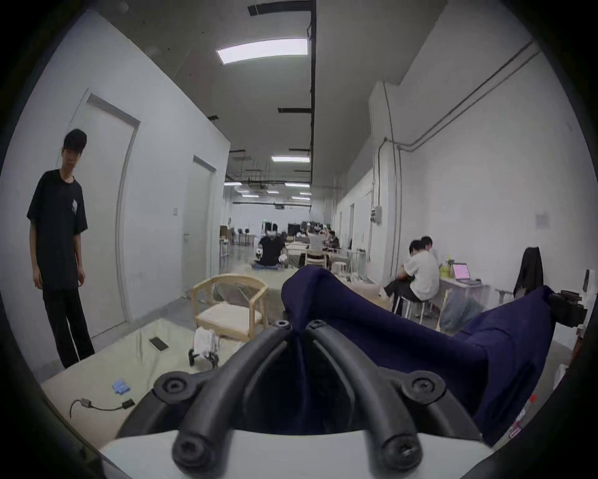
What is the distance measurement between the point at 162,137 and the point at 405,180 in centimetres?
436.0

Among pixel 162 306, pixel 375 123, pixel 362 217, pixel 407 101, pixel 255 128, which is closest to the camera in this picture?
pixel 162 306

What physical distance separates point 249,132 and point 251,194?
2795 mm

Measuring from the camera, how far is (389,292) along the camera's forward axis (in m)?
2.17

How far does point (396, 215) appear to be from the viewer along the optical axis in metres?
3.34

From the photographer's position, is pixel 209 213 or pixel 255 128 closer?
pixel 209 213

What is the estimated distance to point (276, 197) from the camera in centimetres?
769.3

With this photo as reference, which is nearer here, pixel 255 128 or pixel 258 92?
pixel 258 92

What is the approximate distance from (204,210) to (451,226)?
4263 millimetres

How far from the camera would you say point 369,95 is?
3798 millimetres

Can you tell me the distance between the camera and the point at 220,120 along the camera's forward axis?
5.35m

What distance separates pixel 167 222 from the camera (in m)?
1.98

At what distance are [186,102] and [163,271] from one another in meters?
2.48

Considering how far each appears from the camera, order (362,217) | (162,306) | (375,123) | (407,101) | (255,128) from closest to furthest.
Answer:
(162,306) < (407,101) < (375,123) < (362,217) < (255,128)

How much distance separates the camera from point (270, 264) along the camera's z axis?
312.6 cm

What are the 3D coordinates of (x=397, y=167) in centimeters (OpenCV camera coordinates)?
(212.6, -157.0, 326.7)

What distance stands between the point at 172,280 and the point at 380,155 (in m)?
4.89

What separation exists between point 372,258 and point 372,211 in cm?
113.1

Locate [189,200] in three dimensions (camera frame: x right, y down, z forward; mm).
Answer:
(-1784, -650, 2487)

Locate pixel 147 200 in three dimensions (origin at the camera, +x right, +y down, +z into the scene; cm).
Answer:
(-180.5, -47.8, 156.2)

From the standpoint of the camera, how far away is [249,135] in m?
6.61

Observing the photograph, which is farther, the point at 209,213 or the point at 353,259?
the point at 353,259

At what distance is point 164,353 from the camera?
0.64 meters
